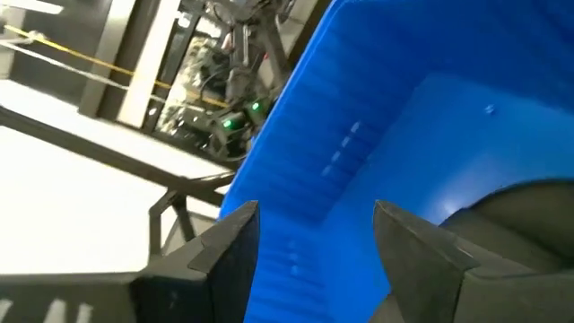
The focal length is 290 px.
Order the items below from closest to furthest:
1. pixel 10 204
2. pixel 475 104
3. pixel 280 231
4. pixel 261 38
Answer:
1. pixel 475 104
2. pixel 280 231
3. pixel 261 38
4. pixel 10 204

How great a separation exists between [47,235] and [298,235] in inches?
122.76

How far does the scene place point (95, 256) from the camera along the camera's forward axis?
109.74 inches

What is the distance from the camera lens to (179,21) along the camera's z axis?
334.9cm

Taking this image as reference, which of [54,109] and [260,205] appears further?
[54,109]

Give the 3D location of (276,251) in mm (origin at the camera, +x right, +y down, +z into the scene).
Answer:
(-29, 155, 508)

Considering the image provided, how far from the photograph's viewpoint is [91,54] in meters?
3.09

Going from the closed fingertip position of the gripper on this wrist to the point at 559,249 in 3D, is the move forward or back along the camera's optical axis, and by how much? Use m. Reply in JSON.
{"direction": "forward", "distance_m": 0.055}

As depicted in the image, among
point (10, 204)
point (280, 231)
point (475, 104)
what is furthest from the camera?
point (10, 204)

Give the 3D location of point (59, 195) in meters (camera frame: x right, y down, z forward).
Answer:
(-2.267, 0.318, 2.803)

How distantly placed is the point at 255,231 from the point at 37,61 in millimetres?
4055

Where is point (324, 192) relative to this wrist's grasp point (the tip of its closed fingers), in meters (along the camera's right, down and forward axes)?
(0.051, 0.041, 0.468)

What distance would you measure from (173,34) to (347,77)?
3.50 meters

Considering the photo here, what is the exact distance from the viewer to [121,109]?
3.31 metres

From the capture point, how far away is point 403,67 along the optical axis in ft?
1.64

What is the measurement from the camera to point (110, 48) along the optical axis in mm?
3127

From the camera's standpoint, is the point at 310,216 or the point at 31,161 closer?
the point at 310,216

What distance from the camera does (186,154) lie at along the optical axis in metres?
3.59

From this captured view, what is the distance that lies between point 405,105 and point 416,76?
5.1 cm

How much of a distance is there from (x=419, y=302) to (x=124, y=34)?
3.86 metres

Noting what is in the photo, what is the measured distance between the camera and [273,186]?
22.18 inches

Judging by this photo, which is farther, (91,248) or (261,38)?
(91,248)

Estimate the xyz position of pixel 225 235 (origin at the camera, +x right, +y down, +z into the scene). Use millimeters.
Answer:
(-18, 19, 76)

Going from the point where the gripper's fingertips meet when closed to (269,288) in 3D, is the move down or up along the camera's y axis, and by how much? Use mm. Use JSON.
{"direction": "down", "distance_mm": 167}

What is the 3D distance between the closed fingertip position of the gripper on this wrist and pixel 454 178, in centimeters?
32.2

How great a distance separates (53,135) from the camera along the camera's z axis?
68.5 cm

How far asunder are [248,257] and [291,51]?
1024mm
